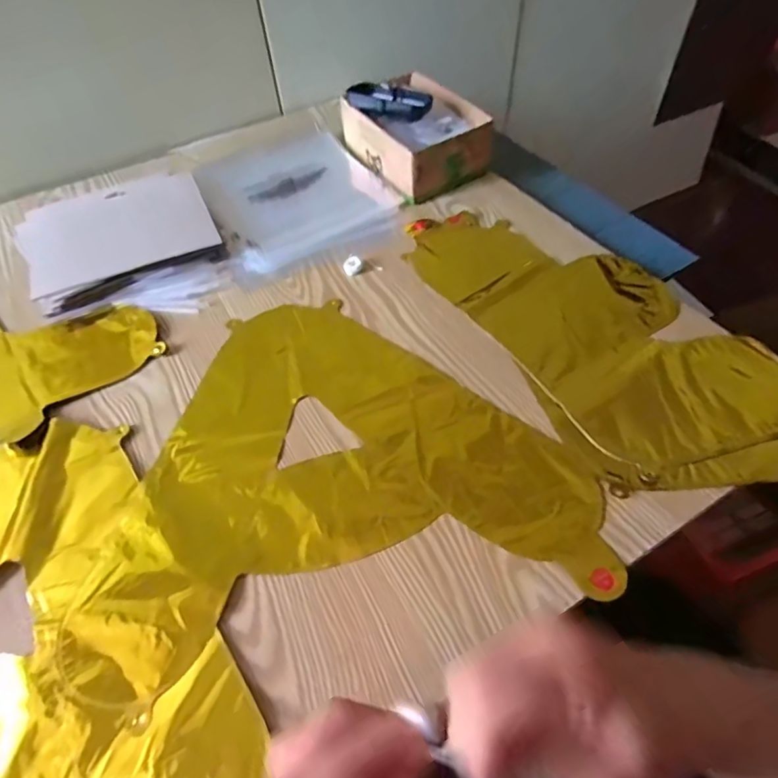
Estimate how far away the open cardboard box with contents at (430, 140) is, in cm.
68.0
